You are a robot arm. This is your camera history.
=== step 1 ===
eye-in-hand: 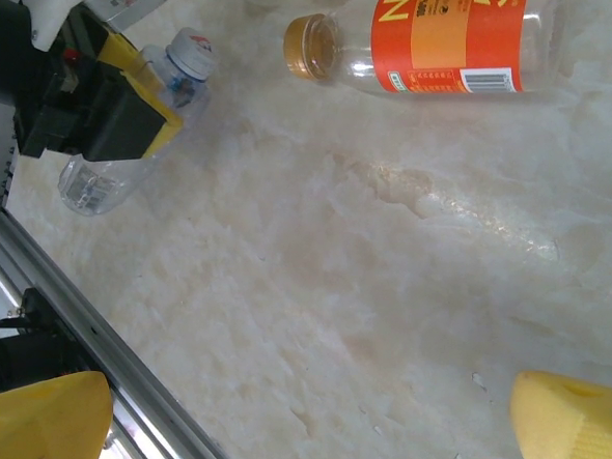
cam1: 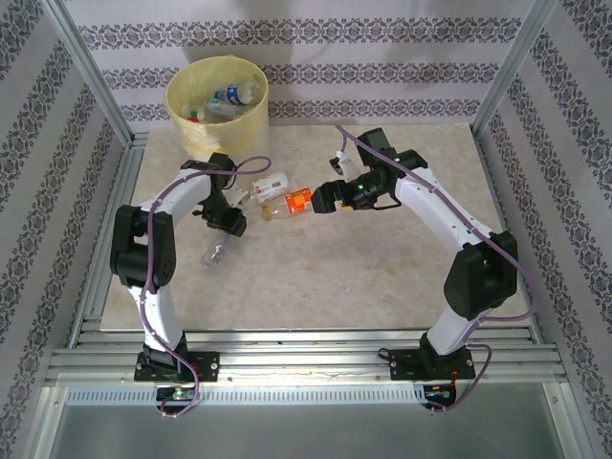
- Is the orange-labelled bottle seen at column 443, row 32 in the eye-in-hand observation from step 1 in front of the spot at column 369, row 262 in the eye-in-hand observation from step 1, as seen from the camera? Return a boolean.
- True
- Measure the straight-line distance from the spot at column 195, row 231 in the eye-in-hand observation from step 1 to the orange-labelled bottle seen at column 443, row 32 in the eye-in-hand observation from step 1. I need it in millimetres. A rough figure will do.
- 262 mm
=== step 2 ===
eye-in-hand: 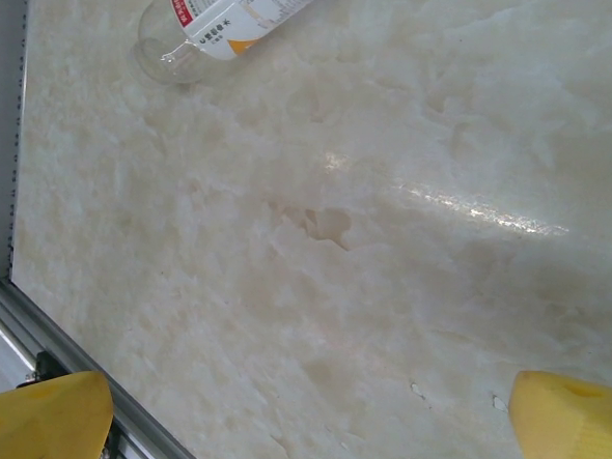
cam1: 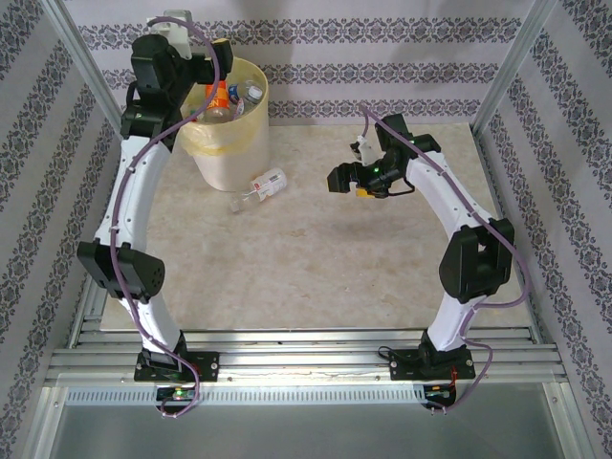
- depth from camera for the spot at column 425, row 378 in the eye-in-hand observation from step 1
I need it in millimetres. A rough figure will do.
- 262 mm
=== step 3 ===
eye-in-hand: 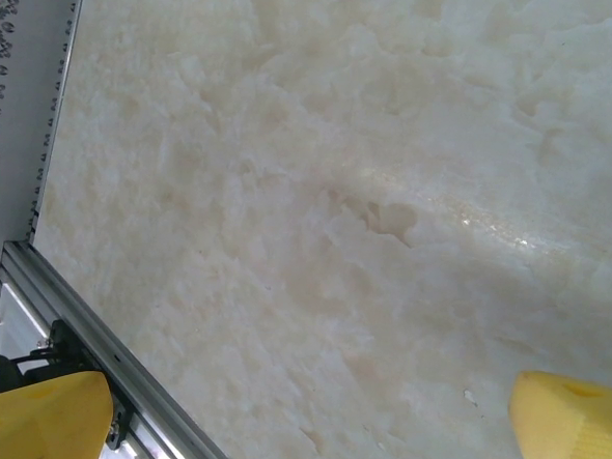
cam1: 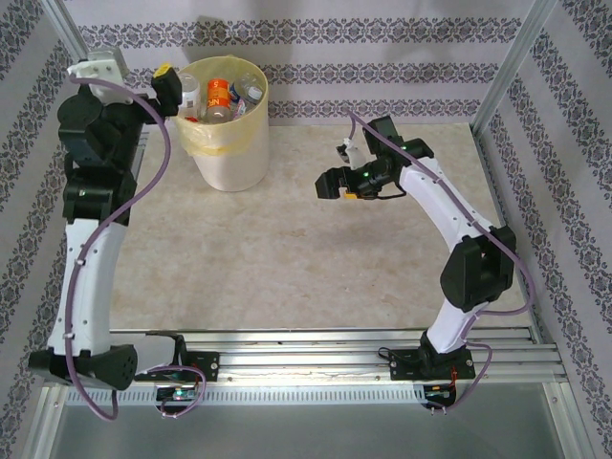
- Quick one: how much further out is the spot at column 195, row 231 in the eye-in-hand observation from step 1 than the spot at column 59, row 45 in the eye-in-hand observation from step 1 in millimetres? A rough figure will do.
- 145 mm
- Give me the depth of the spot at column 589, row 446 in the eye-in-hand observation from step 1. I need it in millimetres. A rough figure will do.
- 68 mm
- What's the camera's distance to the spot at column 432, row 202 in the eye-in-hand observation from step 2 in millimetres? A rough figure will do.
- 257 mm
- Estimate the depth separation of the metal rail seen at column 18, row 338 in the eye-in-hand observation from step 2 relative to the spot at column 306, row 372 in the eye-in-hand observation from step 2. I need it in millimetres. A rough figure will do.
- 314 mm
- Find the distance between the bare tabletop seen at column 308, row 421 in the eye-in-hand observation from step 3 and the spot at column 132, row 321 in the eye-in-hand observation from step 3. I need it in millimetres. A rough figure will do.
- 255 mm
